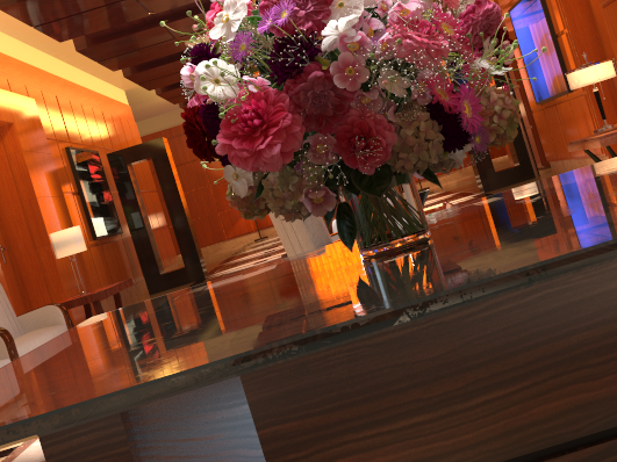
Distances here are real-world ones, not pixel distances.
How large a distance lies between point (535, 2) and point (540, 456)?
497 inches

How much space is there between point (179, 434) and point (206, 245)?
2759 cm

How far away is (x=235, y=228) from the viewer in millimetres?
29021

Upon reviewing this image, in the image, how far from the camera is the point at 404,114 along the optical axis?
1.71 meters

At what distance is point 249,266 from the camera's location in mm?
17040

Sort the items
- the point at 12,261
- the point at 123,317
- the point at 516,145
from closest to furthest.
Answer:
the point at 123,317, the point at 12,261, the point at 516,145

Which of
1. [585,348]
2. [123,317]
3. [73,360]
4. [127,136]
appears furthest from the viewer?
[127,136]

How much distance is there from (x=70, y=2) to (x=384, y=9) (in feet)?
28.1

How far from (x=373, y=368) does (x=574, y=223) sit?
14.5 inches

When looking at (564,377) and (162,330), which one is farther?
(162,330)

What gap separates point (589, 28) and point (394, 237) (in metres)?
11.3

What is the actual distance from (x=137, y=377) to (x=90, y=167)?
51.1ft

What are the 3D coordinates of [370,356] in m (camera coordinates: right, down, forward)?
(0.08, 0.16, 1.31)

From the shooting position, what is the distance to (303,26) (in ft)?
5.61

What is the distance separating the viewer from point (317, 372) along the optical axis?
1308mm

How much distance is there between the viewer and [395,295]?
1253 mm

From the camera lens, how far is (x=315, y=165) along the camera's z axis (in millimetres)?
1863

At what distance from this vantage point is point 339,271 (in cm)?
184

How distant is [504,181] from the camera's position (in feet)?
56.8

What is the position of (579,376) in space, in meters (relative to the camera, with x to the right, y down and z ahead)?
(0.34, 0.18, 1.30)

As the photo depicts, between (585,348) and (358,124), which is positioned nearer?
(585,348)

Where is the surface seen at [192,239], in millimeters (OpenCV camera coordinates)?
(-1956, 142, 17437)

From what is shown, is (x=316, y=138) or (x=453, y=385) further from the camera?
(x=316, y=138)
